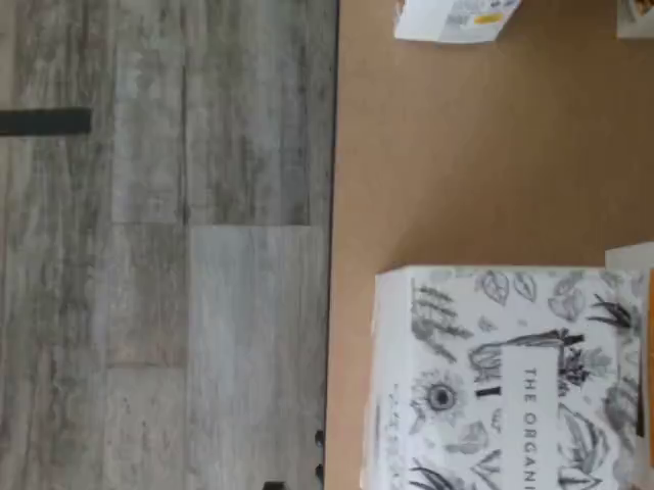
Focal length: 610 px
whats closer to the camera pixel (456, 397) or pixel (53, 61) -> Pixel (456, 397) is nearer the lens.
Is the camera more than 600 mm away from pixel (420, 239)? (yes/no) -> no
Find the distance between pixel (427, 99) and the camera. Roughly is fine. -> The depth is 352 mm.
